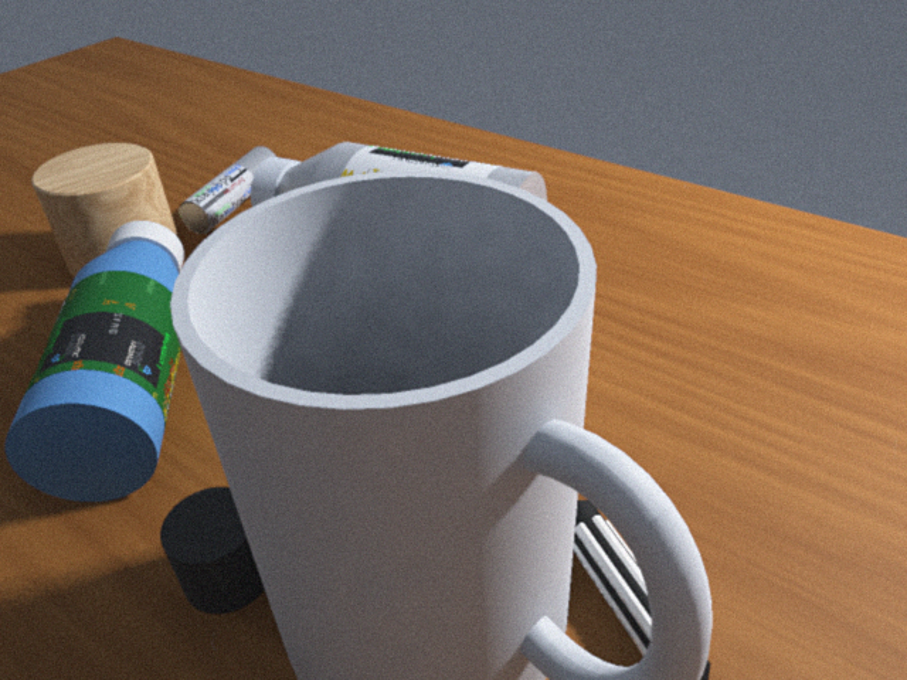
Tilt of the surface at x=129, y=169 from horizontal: 1 deg
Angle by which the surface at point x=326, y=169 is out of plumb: 61 deg
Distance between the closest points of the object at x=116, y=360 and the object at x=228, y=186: 0.046m
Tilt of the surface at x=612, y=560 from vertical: 82 deg
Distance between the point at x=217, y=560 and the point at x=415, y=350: 0.075m
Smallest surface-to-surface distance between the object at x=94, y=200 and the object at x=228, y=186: 0.005m
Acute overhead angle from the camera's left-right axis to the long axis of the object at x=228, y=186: 69 deg
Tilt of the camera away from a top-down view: 52 deg
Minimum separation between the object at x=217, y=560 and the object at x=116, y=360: 0.028m
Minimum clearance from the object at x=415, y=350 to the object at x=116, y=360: 0.054m
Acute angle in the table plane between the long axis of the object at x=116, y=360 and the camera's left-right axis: 81 deg
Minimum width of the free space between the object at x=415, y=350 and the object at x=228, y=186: 0.193m
